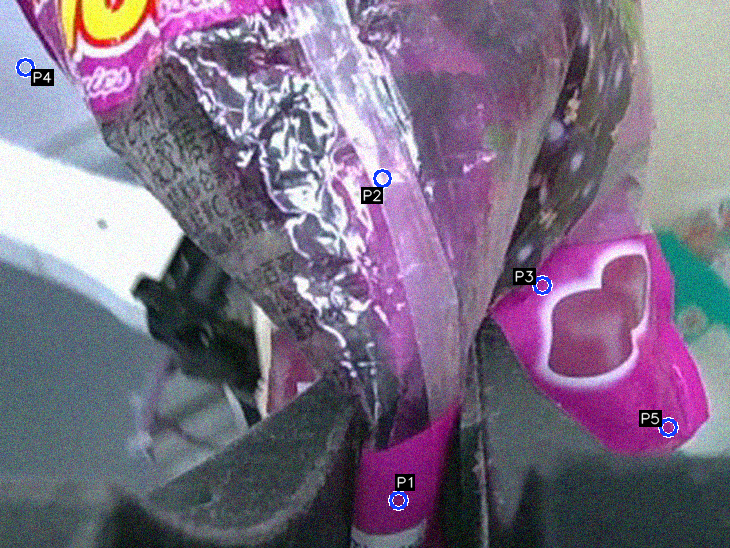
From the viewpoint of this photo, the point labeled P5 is 16 centimetres away.
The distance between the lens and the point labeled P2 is 10 centimetres.
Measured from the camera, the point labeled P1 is 10 centimetres away.
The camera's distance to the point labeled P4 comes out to 69 centimetres.
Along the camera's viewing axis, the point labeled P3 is 15 centimetres out.
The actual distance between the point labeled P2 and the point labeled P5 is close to 9 centimetres.
